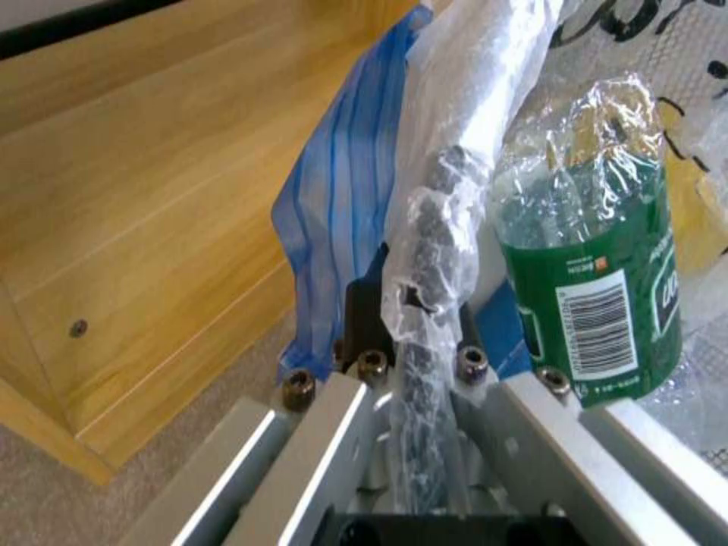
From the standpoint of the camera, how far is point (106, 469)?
0.340m

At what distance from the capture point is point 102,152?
1.339 feet

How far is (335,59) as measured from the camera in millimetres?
563

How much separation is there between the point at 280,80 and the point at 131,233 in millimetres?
257

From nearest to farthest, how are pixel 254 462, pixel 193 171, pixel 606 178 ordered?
1. pixel 254 462
2. pixel 606 178
3. pixel 193 171

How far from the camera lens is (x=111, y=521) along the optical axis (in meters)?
0.342

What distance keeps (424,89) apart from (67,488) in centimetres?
42.4

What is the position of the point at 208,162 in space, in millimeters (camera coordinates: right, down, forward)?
(-180, -96, 431)

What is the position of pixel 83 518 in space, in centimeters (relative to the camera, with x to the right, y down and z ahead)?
(-26.0, 17.2, 33.9)

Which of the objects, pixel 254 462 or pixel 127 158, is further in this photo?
pixel 127 158

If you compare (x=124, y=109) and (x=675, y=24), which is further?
(x=124, y=109)

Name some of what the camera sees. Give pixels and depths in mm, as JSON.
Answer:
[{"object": "crushed green plastic bottle", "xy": [600, 303], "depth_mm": 132}, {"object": "blue striped wrapper", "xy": [341, 198], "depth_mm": 176}]

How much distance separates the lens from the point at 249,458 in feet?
0.253

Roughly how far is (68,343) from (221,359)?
0.436ft

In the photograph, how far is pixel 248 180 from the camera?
429mm

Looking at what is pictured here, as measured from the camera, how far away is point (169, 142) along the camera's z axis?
43.3 centimetres

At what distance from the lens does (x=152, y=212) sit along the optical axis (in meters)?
0.386

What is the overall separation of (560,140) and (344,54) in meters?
0.494
